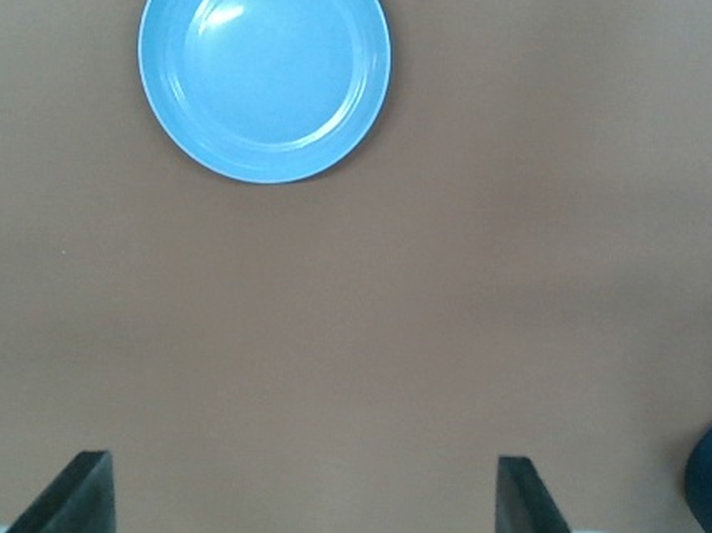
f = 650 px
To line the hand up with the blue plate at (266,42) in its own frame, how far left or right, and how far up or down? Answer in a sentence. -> You'd move 5.6 cm left and 17.1 cm up.
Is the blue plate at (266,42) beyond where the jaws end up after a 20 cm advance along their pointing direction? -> Yes
